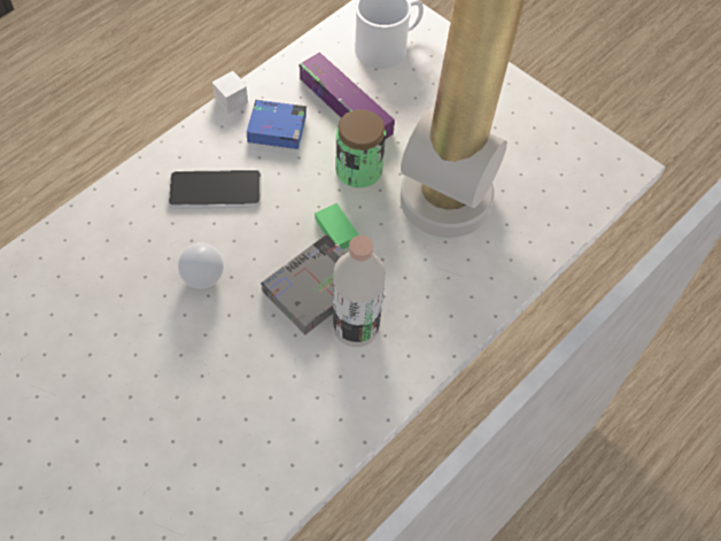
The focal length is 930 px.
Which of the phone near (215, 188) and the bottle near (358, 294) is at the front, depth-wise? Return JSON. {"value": "bottle"}
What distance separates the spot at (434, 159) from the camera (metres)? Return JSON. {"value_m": 1.32}
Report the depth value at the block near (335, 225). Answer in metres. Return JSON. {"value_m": 1.40}
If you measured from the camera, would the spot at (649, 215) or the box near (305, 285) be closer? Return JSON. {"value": "box near (305, 285)"}
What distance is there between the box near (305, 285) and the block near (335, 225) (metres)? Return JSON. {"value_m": 0.12}
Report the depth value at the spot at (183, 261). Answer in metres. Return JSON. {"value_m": 1.32}
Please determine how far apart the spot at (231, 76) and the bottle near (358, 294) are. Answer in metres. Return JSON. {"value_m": 0.53}
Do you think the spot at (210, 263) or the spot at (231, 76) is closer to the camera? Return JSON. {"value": "spot at (210, 263)"}
